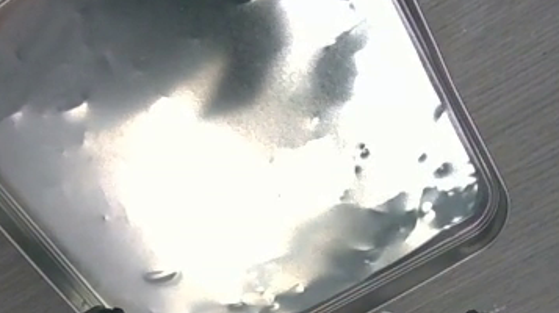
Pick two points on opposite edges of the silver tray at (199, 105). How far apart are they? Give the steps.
Physical size ≈ 19.1 cm
Edge pixels: (0, 228), (415, 4)
Apparent size = √((415 − 0)² + (228 − 4)²) = 472 px
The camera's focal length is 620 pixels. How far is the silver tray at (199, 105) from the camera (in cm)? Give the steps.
Distance from the camera = focal length × physical size ÷ apparent size = 620 × 19.1 ÷ 472 = 25.1 cm
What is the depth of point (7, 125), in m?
0.243
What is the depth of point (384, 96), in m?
0.242
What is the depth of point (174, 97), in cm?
24.0
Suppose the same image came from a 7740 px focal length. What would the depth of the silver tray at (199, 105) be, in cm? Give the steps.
Distance from the camera = focal length × physical size ÷ apparent size = 7740 × 19.1 ÷ 472 = 313.2 cm
